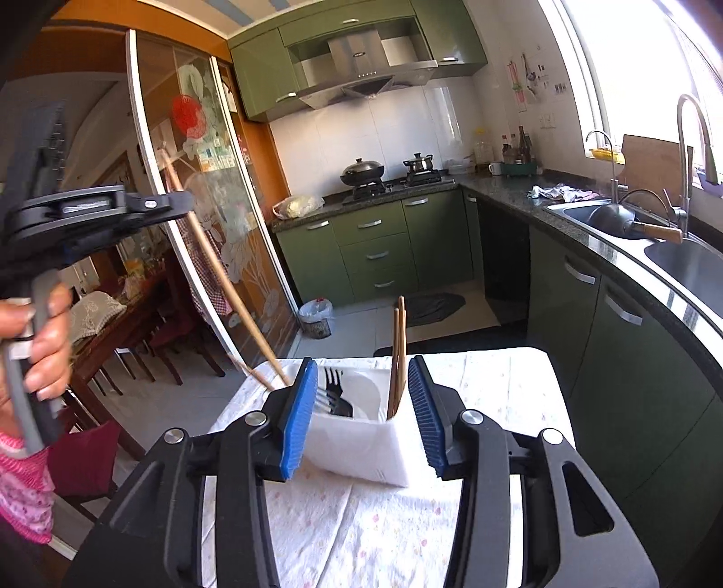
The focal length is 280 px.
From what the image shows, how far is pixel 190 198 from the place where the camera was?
0.176 m

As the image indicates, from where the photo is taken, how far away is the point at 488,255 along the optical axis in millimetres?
1416

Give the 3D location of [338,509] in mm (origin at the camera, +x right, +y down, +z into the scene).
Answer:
(-25, 261, 273)

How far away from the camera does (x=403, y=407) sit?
0.220 meters

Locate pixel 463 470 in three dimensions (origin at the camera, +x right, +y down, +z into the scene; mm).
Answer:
(29, 48, 64)

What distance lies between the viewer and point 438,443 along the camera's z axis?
0.234 ft

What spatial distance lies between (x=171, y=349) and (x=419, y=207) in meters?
2.724

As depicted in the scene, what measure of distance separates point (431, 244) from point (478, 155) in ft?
3.006

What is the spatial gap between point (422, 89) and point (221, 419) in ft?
7.974

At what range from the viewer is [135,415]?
1.589 meters

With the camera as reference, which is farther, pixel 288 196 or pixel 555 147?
pixel 288 196

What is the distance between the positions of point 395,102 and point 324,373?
226.9 centimetres

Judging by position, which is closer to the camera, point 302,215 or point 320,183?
point 302,215

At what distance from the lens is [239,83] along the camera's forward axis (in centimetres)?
145.2

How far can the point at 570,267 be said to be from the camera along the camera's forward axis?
0.569 meters

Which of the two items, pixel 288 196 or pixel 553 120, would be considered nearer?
pixel 553 120

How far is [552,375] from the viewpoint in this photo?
34.9 cm

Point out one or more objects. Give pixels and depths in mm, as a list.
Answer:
- cloth-covered table (497, 376): 393 mm
- white utensil basket (362, 446): 238 mm
- black fork (332, 385): 278 mm
